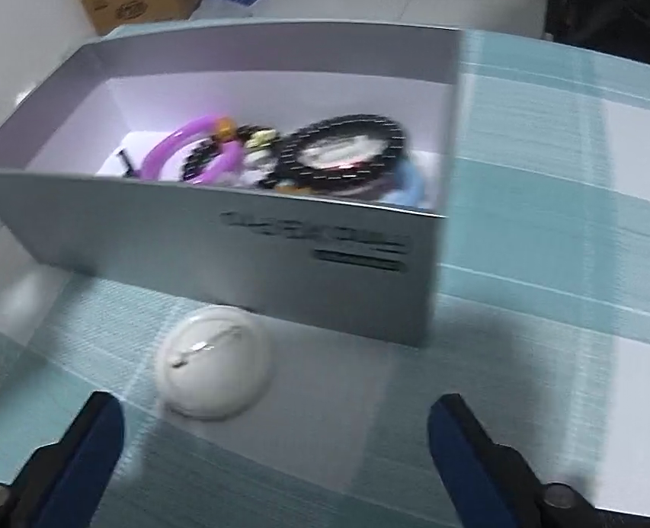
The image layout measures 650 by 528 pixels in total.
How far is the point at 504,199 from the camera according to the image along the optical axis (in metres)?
0.183

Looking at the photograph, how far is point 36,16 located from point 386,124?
1125 mm

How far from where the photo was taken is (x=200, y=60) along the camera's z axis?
0.636 ft

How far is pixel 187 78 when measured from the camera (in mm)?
204

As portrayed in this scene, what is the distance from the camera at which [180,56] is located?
0.636 feet

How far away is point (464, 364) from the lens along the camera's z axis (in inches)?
5.66

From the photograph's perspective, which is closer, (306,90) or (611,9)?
(306,90)

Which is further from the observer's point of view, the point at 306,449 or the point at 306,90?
the point at 306,90

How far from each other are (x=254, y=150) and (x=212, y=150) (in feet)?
0.082

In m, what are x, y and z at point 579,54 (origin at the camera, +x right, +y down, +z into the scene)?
(0.163, -0.130, 0.243)

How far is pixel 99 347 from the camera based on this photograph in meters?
0.163

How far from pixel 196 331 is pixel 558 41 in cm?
108.2

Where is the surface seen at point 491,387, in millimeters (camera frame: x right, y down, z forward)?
(53, 38, 138)

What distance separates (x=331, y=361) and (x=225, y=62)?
13.6 centimetres

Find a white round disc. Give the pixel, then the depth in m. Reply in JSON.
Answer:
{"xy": [213, 360], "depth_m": 0.153}

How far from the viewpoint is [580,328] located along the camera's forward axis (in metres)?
0.144

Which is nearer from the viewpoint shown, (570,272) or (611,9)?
(570,272)

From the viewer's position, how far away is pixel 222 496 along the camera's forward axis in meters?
0.127

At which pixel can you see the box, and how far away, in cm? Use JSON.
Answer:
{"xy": [235, 245], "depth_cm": 13.1}
